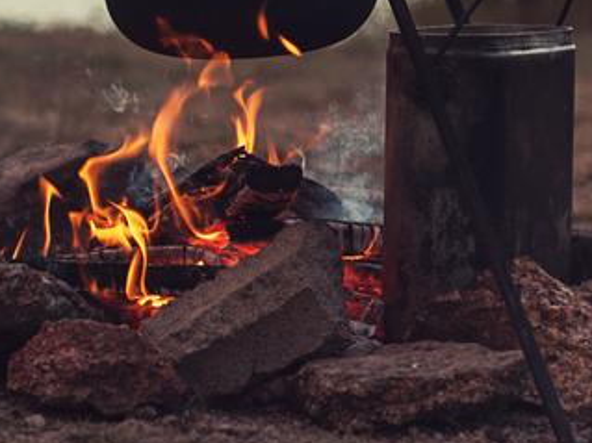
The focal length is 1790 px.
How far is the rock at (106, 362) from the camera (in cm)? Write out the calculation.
Endpoints: (6, 368), (185, 392)
Physical span ≈ 31.0 cm
Apparent span = sqrt((185 - 6)^2 + (392 - 368)^2) = 181 px
Distance from the camera = focal length * physical span / apparent span = 1790 * 31.0 / 181 = 306.6 cm
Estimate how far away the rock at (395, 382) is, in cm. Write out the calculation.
Endpoints: (294, 403), (523, 366)
Physical span ≈ 39.3 cm
Apparent span = sqrt((523 - 294)^2 + (403 - 366)^2) = 232 px
Distance from the camera = focal length * physical span / apparent span = 1790 * 39.3 / 232 = 303.2 cm
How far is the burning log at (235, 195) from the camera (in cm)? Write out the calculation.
Endpoints: (201, 165), (275, 235)
Physical span ≈ 21.8 cm
Apparent span = sqrt((275 - 201)^2 + (235 - 165)^2) = 102 px
Distance from the camera = focal length * physical span / apparent span = 1790 * 21.8 / 102 = 382.6 cm
